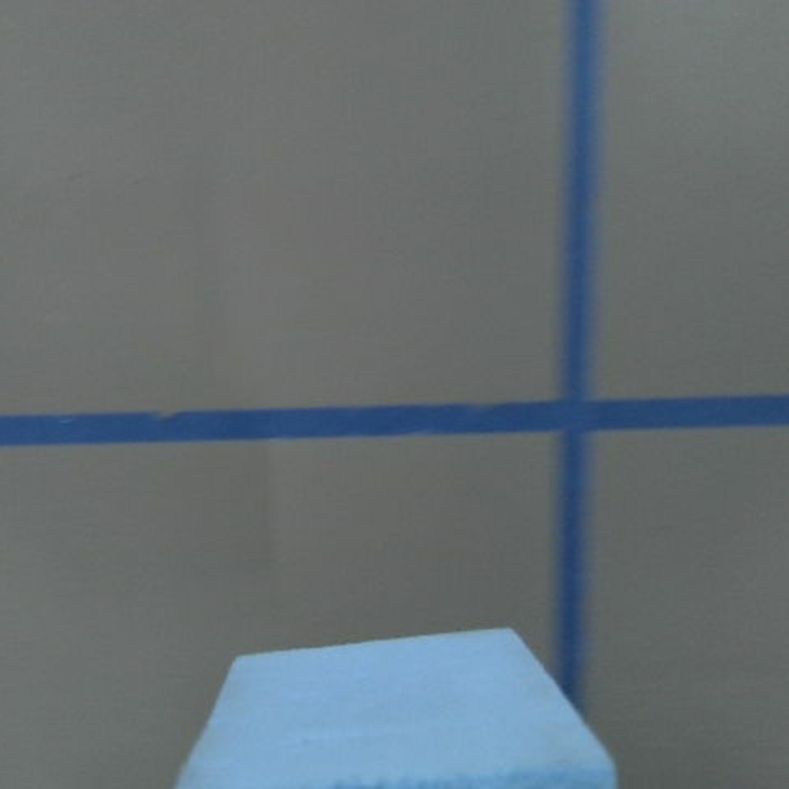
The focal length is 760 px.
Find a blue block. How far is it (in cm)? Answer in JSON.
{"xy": [457, 710], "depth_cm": 13.6}
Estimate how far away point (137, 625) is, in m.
0.25
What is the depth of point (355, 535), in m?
0.25
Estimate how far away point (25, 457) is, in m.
0.25
